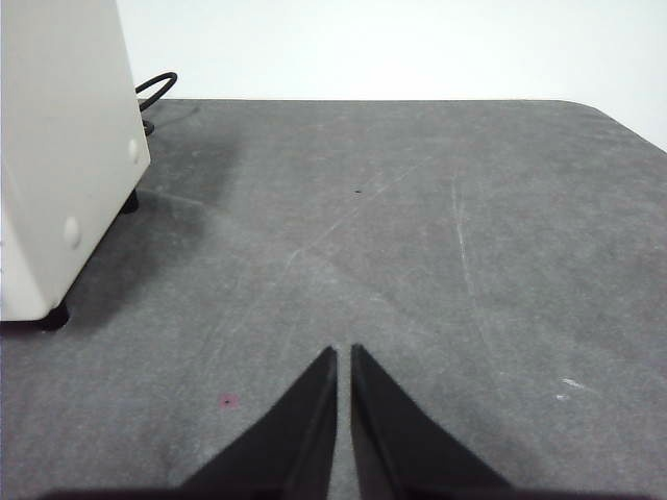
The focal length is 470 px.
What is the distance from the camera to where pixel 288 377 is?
265 millimetres

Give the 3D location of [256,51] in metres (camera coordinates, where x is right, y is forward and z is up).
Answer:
(-0.117, 0.648, 0.271)

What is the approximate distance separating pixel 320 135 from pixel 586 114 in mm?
399

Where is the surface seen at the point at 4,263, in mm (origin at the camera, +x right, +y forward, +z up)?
(-167, 234, -7)

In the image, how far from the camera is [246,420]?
241mm

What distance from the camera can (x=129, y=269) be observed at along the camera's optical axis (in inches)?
13.40

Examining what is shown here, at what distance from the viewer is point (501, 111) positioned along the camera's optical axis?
67.9 centimetres

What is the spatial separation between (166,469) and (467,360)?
0.559ft

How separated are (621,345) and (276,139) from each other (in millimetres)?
415

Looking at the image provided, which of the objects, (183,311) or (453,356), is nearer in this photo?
(453,356)

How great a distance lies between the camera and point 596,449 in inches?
9.16

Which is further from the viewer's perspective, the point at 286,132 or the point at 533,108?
the point at 533,108

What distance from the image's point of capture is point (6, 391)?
0.820 ft

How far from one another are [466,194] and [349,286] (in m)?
0.186

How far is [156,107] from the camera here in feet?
2.095

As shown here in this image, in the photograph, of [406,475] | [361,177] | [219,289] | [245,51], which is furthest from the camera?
[245,51]

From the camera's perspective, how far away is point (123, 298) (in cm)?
31.4
